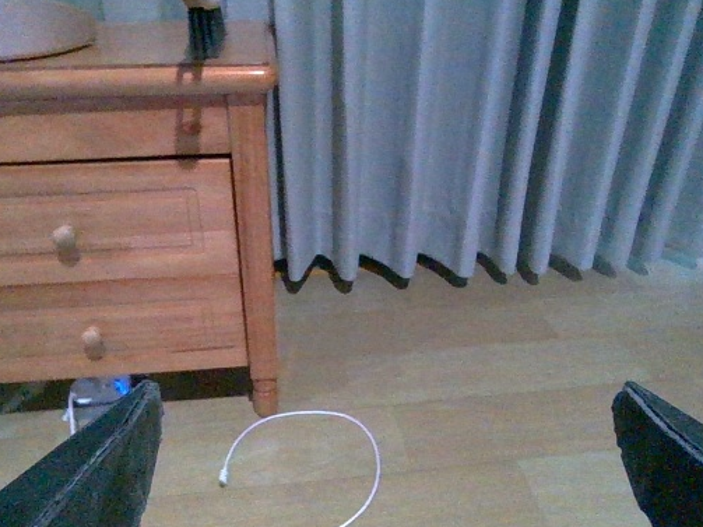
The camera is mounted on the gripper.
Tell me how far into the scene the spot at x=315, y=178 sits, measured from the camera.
Around 946 millimetres.
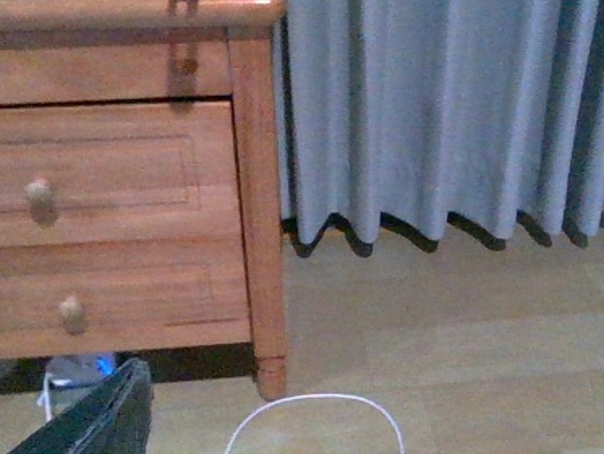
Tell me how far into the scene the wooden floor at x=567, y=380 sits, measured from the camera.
Around 869 millimetres.
